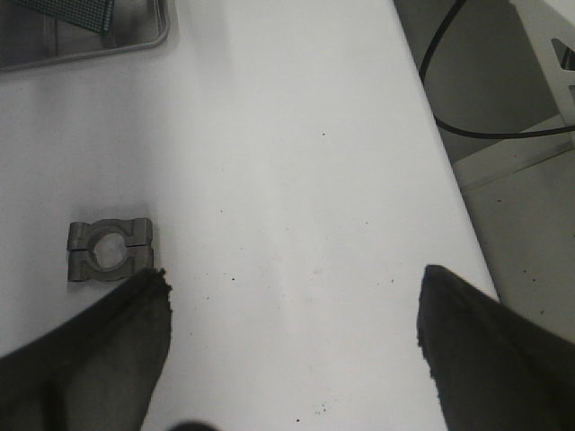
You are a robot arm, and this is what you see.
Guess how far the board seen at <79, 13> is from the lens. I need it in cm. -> About 35.1 cm from the camera.
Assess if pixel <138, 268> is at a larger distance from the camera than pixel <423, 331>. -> Yes.
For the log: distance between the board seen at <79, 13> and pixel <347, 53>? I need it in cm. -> roughly 21.3 cm
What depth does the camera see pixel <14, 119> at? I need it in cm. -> Estimated at 32.7 cm.
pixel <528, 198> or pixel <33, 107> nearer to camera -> Going with pixel <33, 107>.
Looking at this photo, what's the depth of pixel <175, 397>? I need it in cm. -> Roughly 26.8 cm from the viewpoint.
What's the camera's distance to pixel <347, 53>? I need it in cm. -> Roughly 34.3 cm.
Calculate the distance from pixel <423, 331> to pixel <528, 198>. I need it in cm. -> My estimate is 58.8 cm.
